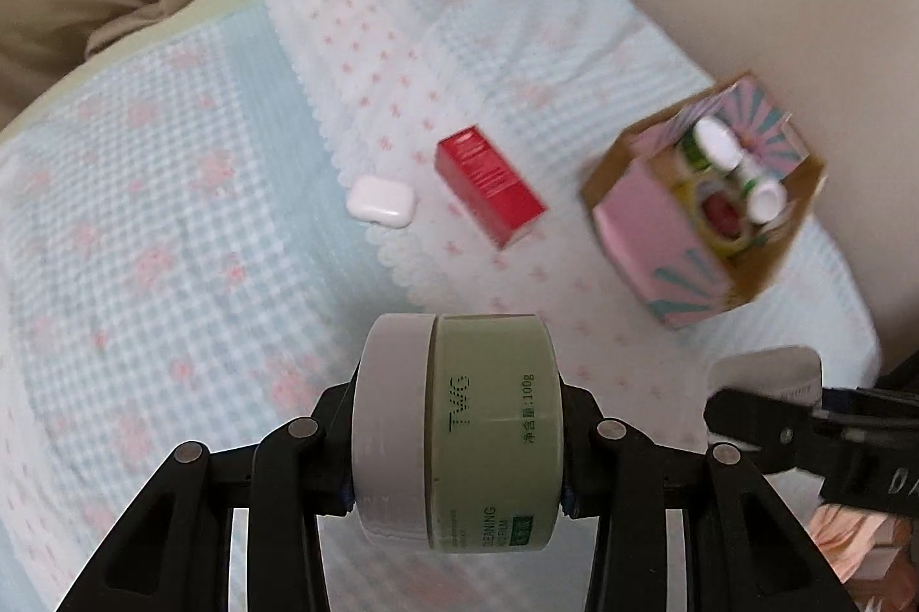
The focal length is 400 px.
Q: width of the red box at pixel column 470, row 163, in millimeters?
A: About 53 mm across.
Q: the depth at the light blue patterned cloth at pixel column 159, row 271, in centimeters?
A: Approximately 28.5 cm.
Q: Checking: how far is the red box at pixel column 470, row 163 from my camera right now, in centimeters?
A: It's 33.9 cm away.
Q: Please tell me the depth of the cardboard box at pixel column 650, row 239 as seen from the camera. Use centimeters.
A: It's roughly 31.1 cm from the lens.
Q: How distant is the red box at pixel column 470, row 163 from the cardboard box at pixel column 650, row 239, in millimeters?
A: Roughly 169 mm.
